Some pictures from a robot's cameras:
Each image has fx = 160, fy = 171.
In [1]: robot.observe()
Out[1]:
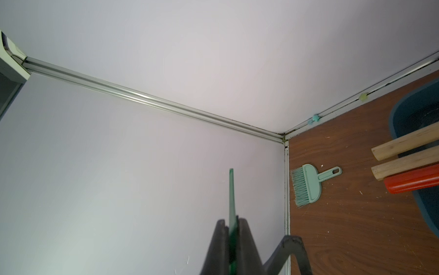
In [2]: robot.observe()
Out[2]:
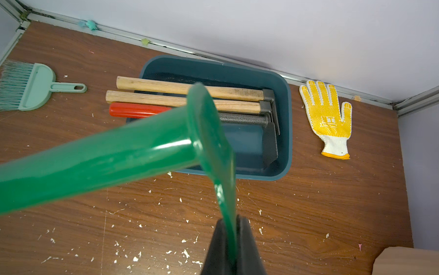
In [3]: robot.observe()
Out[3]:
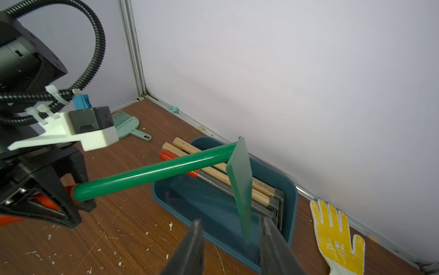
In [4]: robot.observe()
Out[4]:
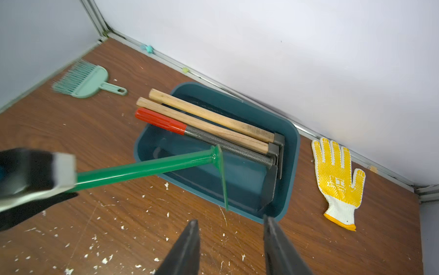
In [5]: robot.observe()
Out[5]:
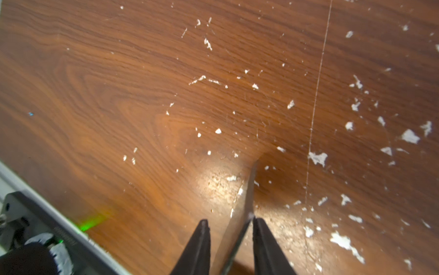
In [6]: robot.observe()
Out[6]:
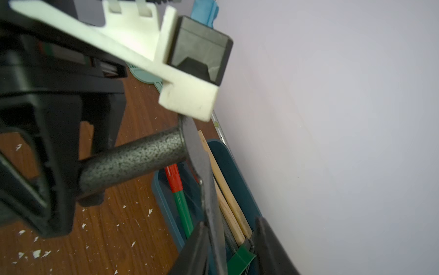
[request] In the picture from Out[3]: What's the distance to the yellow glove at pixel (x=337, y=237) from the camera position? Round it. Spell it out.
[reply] Forty-three centimetres.
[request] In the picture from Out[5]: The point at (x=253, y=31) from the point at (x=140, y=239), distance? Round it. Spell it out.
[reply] Twenty-two centimetres.
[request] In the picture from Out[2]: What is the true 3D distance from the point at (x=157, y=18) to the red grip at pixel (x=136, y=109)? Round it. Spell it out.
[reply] Twenty-four centimetres.
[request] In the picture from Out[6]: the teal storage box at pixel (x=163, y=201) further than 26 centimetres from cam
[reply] Yes.
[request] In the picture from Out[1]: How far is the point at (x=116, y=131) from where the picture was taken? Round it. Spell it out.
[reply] Fifty-four centimetres.
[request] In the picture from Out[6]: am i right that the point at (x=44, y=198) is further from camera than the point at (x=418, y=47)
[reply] No.
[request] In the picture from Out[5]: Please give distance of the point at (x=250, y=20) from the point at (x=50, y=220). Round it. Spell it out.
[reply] Thirty-two centimetres.
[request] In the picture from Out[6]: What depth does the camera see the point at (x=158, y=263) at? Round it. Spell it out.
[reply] Thirty-six centimetres.
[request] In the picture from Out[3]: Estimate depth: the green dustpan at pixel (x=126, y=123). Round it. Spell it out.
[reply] Sixty-seven centimetres.
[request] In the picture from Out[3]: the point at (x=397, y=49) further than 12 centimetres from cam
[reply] Yes.
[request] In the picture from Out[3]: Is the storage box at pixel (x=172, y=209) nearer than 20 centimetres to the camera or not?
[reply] No.
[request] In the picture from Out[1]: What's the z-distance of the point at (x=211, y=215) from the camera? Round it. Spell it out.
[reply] Fifty-six centimetres.
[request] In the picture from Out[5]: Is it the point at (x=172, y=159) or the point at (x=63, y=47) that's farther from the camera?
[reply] The point at (x=63, y=47).
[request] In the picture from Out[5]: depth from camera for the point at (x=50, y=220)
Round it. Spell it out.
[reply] Twenty-two centimetres.
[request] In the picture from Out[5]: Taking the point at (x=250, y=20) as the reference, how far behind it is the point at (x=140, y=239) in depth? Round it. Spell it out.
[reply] Four centimetres.
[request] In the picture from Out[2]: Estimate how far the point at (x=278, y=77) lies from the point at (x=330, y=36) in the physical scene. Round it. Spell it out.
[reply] Thirteen centimetres.
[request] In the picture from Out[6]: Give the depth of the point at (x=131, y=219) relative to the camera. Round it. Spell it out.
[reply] Thirty-seven centimetres.
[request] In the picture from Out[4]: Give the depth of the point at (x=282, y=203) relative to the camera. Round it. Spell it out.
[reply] Thirty-four centimetres.
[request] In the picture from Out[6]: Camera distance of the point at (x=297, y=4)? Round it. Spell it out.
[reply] Forty-one centimetres.
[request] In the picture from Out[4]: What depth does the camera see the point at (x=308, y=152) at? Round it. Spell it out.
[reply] Forty-six centimetres.
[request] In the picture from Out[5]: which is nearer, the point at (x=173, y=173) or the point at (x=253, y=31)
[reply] The point at (x=253, y=31).
